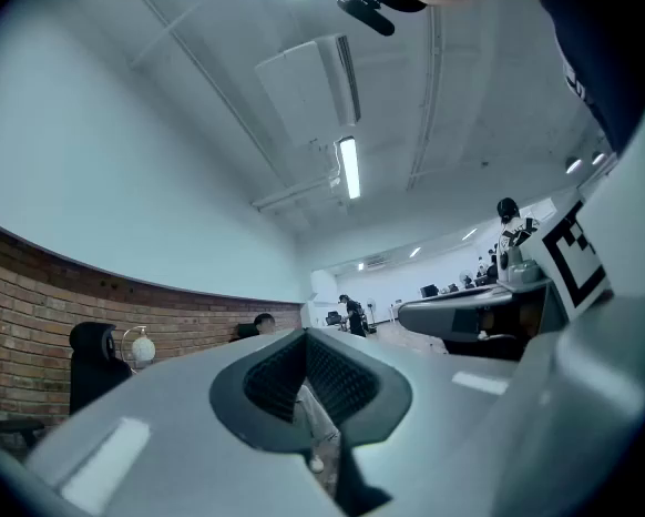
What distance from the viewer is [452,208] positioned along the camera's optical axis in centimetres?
340.5

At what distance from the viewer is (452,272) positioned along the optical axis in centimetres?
573.0

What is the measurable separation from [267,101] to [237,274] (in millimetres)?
1976

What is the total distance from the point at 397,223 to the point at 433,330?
3.953m

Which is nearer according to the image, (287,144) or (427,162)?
(287,144)

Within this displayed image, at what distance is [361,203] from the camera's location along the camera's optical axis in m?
3.909

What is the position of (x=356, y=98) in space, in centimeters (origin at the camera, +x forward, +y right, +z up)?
(118.5, 35.9, 150.0)

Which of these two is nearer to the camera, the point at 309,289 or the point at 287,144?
the point at 287,144

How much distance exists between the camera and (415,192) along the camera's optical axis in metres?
3.683

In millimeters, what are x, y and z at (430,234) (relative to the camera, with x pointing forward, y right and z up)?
(3415, 2418, 501)

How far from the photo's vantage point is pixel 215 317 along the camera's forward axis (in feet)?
4.397

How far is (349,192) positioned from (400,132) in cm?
129.1

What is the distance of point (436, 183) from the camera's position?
360.3 cm

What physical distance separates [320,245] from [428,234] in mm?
2451

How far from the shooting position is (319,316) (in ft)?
15.699

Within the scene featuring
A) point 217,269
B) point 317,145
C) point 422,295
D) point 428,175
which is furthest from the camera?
point 422,295

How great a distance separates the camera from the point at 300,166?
7.882ft

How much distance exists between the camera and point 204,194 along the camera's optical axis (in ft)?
4.327

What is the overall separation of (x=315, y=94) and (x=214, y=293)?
1914mm

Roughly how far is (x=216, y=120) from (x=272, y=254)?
195.2cm

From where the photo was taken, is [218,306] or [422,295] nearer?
[218,306]

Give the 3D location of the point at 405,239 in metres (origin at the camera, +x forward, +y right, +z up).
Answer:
(3.511, 1.822, 0.410)

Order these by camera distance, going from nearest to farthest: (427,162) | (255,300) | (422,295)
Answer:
(255,300) < (427,162) < (422,295)
